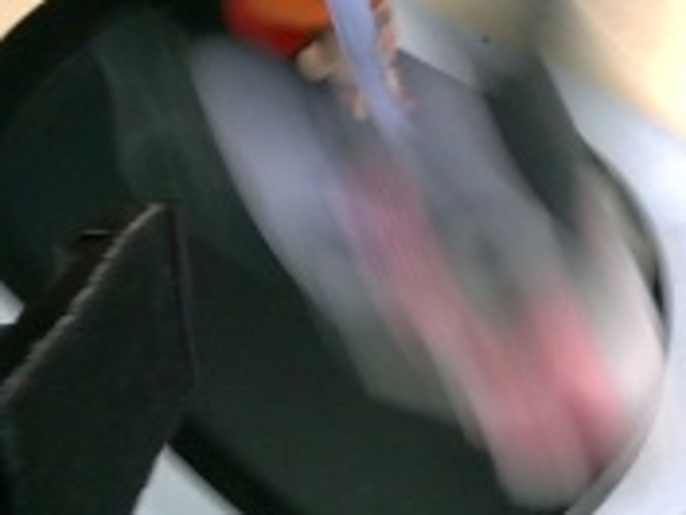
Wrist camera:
### Please compare the point at (5,111) and the point at (426,407) and say which is nearer to the camera. Tell me briefly.
That's the point at (426,407).

### Please compare the point at (72,220) and the point at (76,333) and say which is nearer to the camera. Tell me briefly.
That's the point at (76,333).

### Please compare the point at (228,505) and the tray @ (79,122) and say which is nearer to the camera. Tell me briefly.
That's the point at (228,505).

### What distance is the point at (574,40) from the camera at? Tell me briefly.
Looks like 34 cm.

